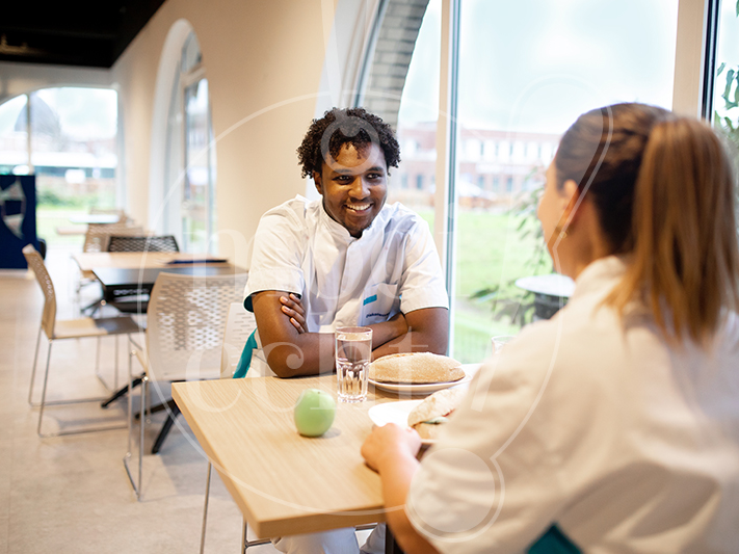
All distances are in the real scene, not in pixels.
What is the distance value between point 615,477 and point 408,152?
2444mm

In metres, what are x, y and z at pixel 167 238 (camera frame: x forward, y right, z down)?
(4.85, -1.48, -0.28)

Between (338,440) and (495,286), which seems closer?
(338,440)

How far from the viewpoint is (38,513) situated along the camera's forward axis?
2.35 metres

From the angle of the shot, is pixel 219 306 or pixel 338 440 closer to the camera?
pixel 338 440

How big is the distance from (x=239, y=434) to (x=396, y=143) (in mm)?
1085

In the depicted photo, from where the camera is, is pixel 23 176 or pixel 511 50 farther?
pixel 23 176

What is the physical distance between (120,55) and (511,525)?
1059cm

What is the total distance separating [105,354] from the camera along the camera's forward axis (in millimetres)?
4602

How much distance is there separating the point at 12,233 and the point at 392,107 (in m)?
6.90

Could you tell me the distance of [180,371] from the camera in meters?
2.64

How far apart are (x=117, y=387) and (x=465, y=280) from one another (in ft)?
7.37

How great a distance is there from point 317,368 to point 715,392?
3.32ft

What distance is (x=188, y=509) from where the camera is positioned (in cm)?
243

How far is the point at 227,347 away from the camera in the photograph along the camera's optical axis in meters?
2.14

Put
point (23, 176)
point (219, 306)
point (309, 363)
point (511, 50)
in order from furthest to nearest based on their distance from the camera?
point (23, 176) > point (219, 306) > point (511, 50) > point (309, 363)

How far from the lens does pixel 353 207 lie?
1.84 m

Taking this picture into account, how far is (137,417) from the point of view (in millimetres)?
3358

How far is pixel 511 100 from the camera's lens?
6.79 ft

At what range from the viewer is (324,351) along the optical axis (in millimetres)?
1635

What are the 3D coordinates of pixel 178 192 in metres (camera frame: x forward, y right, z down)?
(7.62, -2.21, -0.97)

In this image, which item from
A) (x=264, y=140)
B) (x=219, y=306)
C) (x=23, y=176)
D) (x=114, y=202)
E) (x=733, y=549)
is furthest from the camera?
(x=114, y=202)

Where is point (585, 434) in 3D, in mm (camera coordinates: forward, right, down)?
(719, 237, 173)
